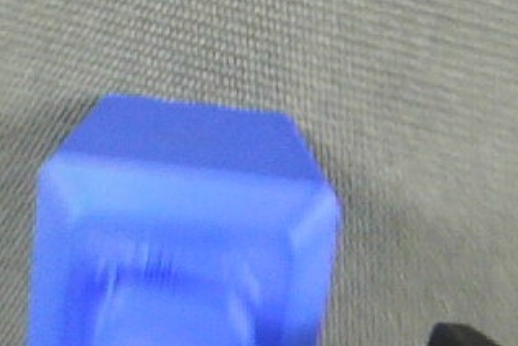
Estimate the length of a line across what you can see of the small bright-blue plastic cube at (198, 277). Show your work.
Real span ≈ 4.6 cm
Edge pixels: (34, 253), (326, 297)
Span in the image = sqrt((326 - 34)^2 + (297 - 253)^2) = 295 px
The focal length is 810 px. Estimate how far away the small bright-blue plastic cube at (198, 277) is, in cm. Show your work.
Depth = focal length * real span / span in the image = 810 * 4.6 / 295 = 12.6 cm
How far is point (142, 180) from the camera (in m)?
0.124
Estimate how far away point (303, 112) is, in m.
0.192
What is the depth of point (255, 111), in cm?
19.1
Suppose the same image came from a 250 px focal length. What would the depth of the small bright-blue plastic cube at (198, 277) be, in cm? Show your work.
Depth = focal length * real span / span in the image = 250 * 4.6 / 295 = 3.9 cm
